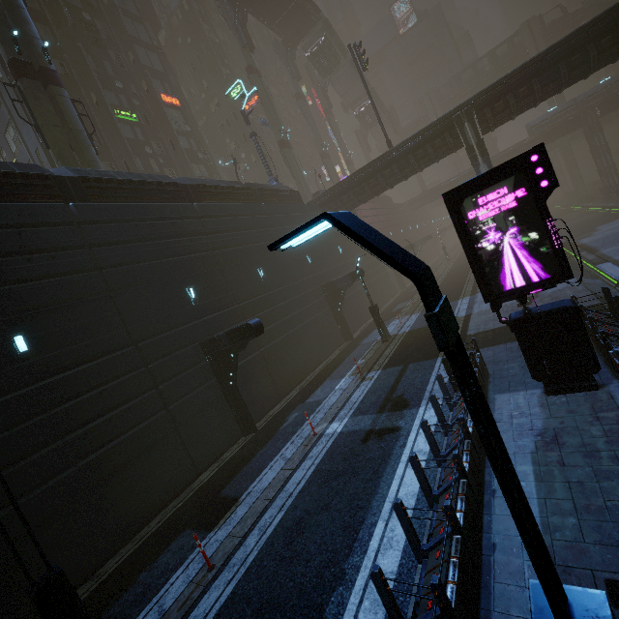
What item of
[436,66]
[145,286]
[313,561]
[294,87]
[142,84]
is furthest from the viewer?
[436,66]

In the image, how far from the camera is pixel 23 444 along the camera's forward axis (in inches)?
351

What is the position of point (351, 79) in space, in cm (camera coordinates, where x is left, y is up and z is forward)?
(-712, 3887, 5238)

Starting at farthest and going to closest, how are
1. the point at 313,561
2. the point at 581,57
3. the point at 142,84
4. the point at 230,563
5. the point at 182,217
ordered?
the point at 142,84
the point at 581,57
the point at 182,217
the point at 230,563
the point at 313,561

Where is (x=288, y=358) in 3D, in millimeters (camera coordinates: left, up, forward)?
(1291, -3033, 19219)

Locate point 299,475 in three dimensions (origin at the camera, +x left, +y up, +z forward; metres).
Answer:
(0.32, -5.19, 9.68)

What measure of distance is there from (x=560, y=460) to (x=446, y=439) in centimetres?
251

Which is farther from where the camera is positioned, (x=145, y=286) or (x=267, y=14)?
(x=267, y=14)

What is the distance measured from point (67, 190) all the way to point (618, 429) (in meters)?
18.6

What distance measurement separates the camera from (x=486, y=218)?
7961mm

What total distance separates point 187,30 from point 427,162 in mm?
39697

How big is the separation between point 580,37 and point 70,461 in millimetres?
32407

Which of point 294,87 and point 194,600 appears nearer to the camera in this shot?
point 194,600

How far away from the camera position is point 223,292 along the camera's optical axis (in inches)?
660

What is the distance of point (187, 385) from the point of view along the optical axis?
43.7 ft

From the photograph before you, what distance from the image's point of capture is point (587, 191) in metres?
59.6

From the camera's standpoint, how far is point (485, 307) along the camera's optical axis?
59.1ft

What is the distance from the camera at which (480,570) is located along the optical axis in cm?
495

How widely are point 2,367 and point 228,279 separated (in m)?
9.94

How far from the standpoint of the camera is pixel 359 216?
35.9 meters

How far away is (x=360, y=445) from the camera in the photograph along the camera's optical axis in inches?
387

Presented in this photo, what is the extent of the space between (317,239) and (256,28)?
55109 mm

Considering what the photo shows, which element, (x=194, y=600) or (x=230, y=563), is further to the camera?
(x=230, y=563)
